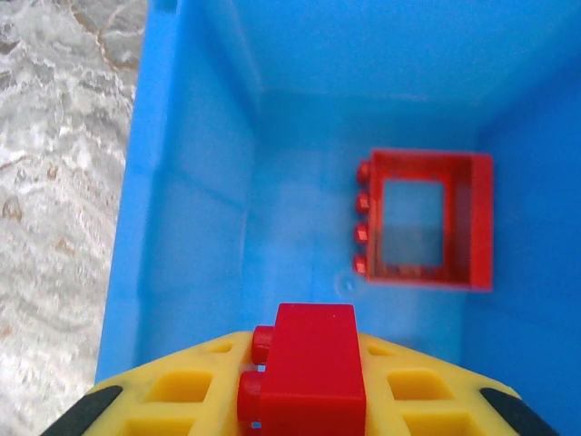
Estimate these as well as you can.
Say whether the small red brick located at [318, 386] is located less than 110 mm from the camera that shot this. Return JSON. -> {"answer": true}
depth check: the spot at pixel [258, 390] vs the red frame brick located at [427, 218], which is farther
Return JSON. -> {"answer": "red frame brick located at [427, 218]"}
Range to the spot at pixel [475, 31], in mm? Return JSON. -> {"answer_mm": 146}
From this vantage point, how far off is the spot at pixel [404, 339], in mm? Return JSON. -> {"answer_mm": 193}
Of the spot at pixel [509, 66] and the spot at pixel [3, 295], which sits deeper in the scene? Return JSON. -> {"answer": "spot at pixel [3, 295]"}
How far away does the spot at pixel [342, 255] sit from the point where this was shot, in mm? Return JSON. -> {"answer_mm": 199}
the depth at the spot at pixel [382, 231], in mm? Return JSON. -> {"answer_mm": 198}
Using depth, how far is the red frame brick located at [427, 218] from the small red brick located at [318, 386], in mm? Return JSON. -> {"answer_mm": 154}
